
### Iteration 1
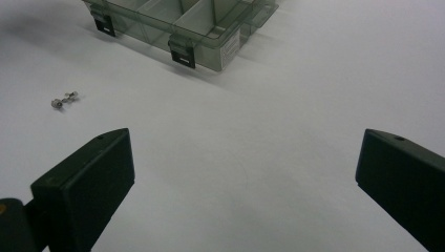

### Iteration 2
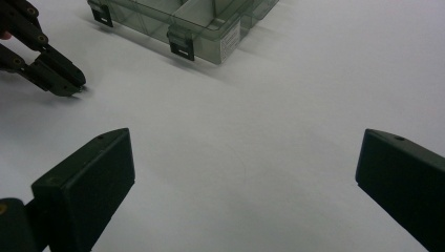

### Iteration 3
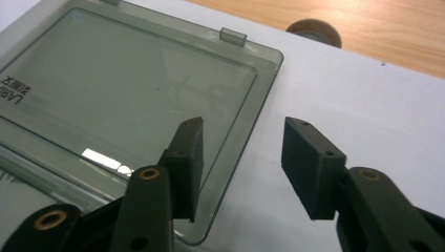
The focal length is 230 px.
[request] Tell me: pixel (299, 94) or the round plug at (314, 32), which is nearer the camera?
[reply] Pixel (299, 94)
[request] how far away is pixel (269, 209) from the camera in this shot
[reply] 14.1 cm
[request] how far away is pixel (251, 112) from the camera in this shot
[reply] 16.2 cm
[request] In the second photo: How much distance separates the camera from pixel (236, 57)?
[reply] 23.4 cm
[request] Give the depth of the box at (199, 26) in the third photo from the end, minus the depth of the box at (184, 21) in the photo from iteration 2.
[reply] 4.4 cm
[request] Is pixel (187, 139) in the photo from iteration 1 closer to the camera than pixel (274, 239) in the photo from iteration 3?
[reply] No
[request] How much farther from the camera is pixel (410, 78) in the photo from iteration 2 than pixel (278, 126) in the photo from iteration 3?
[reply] 5.1 cm
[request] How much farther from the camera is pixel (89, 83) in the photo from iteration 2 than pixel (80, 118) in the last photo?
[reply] 6.0 cm
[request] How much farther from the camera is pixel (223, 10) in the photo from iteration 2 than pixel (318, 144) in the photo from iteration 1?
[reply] 6.8 cm
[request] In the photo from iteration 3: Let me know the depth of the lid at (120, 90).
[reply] 17.5 cm
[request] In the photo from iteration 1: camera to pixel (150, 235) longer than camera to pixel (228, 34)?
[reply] No
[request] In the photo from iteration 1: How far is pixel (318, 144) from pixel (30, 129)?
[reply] 26.0 cm
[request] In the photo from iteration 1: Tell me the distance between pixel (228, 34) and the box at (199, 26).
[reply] 5.5 cm
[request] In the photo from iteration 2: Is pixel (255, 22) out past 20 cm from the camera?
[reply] Yes
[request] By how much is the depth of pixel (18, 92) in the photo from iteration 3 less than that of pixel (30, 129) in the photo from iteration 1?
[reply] 3.4 cm
